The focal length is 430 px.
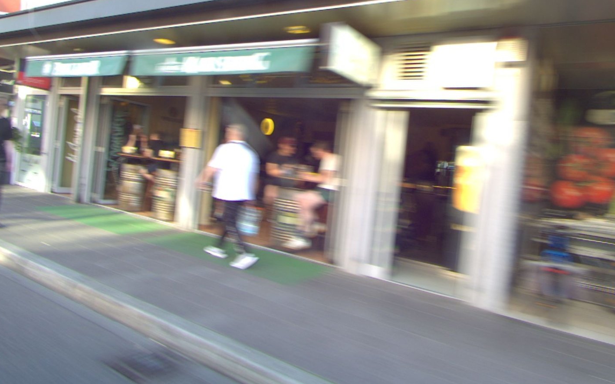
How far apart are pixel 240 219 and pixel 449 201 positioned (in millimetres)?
5269

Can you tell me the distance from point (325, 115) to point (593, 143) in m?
9.08

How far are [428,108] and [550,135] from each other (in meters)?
2.82

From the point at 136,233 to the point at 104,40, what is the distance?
329 centimetres

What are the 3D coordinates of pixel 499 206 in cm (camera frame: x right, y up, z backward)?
(207, -15, -448)

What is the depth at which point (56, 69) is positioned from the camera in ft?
24.9

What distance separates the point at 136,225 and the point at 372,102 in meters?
4.68

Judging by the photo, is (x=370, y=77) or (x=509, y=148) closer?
(x=509, y=148)

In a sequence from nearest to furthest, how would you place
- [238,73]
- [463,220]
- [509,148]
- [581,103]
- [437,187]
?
[509,148], [238,73], [463,220], [581,103], [437,187]

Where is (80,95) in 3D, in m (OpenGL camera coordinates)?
(-4.94, 2.05, -9.73)

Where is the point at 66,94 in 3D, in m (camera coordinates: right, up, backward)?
(-5.41, 2.12, -10.03)

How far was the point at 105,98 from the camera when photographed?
30.0ft

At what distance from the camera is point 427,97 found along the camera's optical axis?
15.7 feet

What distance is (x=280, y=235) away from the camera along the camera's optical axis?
255 inches

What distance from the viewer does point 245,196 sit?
551 centimetres

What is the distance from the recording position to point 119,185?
9.32 metres

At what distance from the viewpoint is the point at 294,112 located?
47.9 ft

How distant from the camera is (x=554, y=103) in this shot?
6569 millimetres

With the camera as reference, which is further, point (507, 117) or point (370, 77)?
point (370, 77)

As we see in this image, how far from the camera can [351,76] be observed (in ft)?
16.0

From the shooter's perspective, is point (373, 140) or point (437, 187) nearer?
point (373, 140)

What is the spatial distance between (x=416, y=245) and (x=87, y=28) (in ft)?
22.3

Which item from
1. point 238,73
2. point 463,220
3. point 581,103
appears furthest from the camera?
point 581,103
